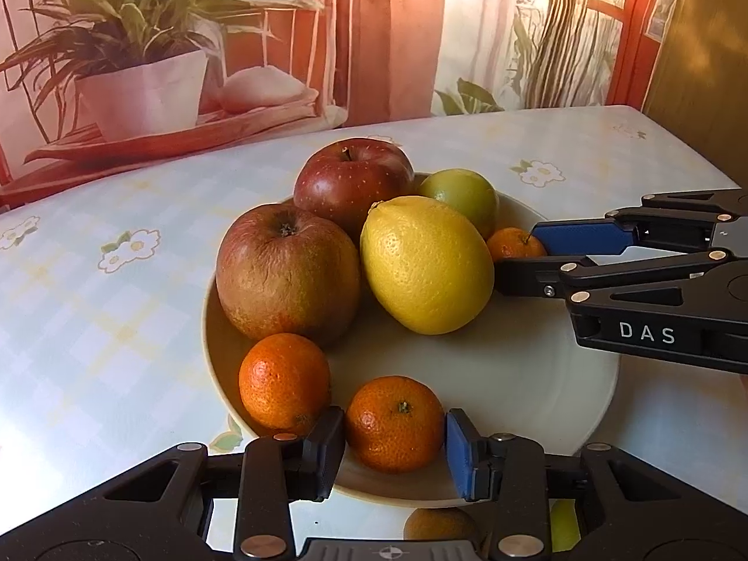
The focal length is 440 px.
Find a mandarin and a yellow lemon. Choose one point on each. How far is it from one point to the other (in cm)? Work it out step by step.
Mandarin: at (395, 425), depth: about 14.2 cm
Yellow lemon: at (426, 264), depth: about 17.1 cm
Difference across the image: about 5.8 cm
Depth difference = 17.1 - 14.2 = 2.9 cm
Distance = sqrt(difference across the image^2 + depth difference^2) = sqrt(5.8^2 + 2.9^2) = 6.5 cm
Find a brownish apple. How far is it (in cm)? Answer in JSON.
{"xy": [287, 273], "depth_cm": 16.3}
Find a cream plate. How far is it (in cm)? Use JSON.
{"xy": [516, 381], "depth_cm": 19.5}
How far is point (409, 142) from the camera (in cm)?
34.3
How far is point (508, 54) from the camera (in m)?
0.461
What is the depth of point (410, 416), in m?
0.144
